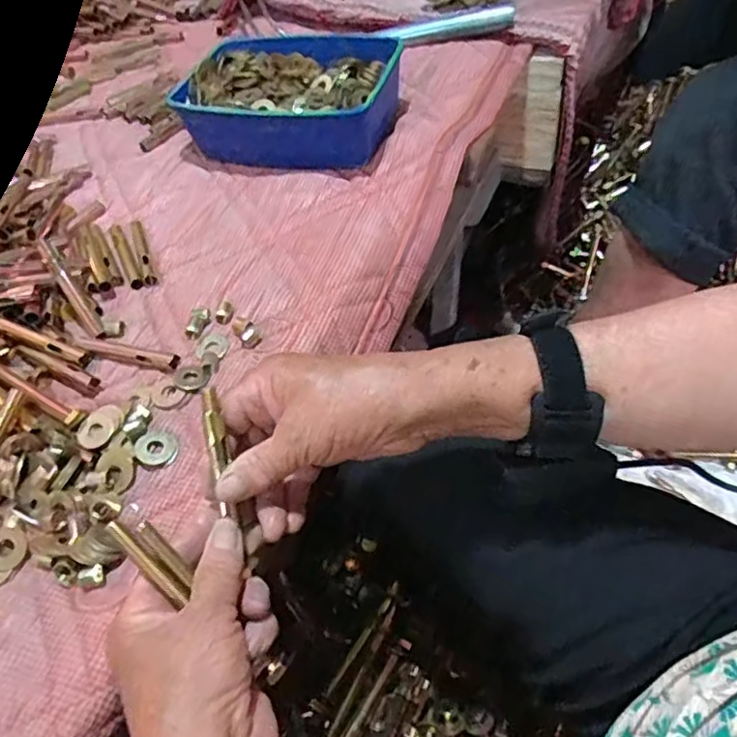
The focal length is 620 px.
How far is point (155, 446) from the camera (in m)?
0.402
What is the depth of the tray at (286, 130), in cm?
60.5
